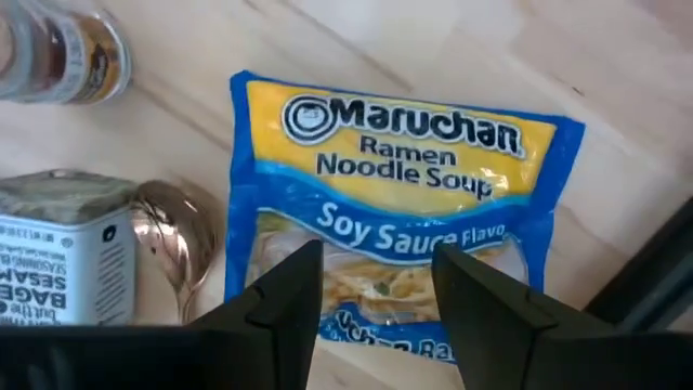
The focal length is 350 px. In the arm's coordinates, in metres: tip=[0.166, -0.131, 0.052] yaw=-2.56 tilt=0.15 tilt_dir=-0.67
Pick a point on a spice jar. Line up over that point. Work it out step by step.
Spice jar: pixel (60, 49)
Spot straight below the gripper: (377, 232)
Offset right in the picture ≈ -0.115 m
Offset up in the picture ≈ 0.066 m
Picture right, in the arm's axes = (cos(yaw), sin(yaw)) = (cos(-2.56), sin(-2.56)) = (-0.836, -0.549)
Picture up, in the arm's axes = (-sin(yaw), cos(yaw)) = (0.549, -0.836)
Move = offset right * picture right + offset up * picture up = -0.115 * (-0.836, -0.549) + 0.066 * (0.549, -0.836) = (0.132, 0.008) m
Goal = tip + move = (0.166, -0.131) + (0.132, 0.008) = (0.298, -0.123) m
Distance to move = sqrt(0.132^2 + 0.008^2) = 0.132 m
Already lined up (within 0.02 m)? 0.132 >= 0.02, so no
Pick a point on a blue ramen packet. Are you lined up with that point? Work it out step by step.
Blue ramen packet: pixel (391, 226)
Spot straight below the gripper: (377, 232)
Offset right in the picture ≈ 0.005 m
Offset up in the picture ≈ 0.002 m
Picture right, in the arm's axes = (cos(yaw), sin(yaw)) = (cos(-2.56), sin(-2.56)) = (-0.836, -0.549)
Picture up, in the arm's axes = (-sin(yaw), cos(yaw)) = (0.549, -0.836)
Move = offset right * picture right + offset up * picture up = 0.005 * (-0.836, -0.549) + 0.002 * (0.549, -0.836) = (-0.003, -0.004) m
Goal = tip + move = (0.166, -0.131) + (-0.003, -0.004) = (0.163, -0.135) m
Distance to move = sqrt((-0.003)^2 + (-0.004)^2) = 0.005 m
Lined up (within 0.02 m)? 0.005 < 0.02, so yes
